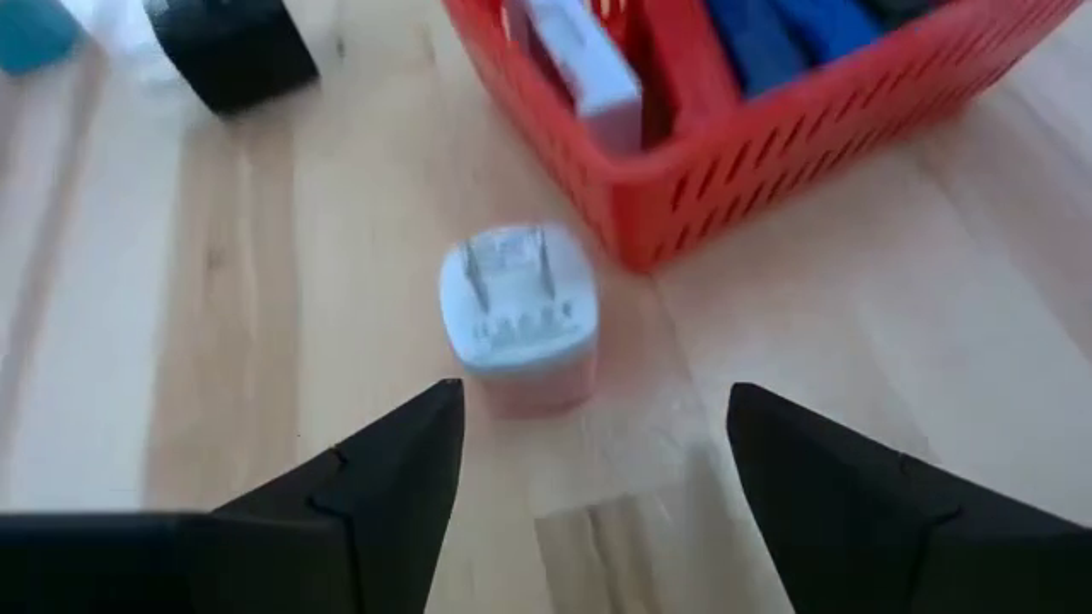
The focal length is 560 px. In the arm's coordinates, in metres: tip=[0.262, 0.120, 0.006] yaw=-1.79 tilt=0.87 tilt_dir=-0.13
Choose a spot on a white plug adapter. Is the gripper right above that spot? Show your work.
White plug adapter: pixel (519, 314)
Going straight down, the gripper lands at: (601, 435)
Gap right in the image ≈ -0.013 m
Gap up in the image ≈ 0.013 m
Image right, in the arm's axes = (cos(yaw), sin(yaw)) = (cos(-1.79), sin(-1.79)) = (-0.217, -0.976)
Image up, in the arm's axes = (-sin(yaw), cos(yaw)) = (0.976, -0.217)
Move = gap right × image right + gap up × image up = -0.013 × (-0.217, -0.976) + 0.013 × (0.976, -0.217) = (0.016, 0.010) m
Target = tip + move = (0.262, 0.120) + (0.016, 0.010) = (0.278, 0.130) m
Length of the move = √(0.016² + 0.010²) = 0.019 m
Lined up (within 0.02 m)? 0.019 < 0.02, so yes
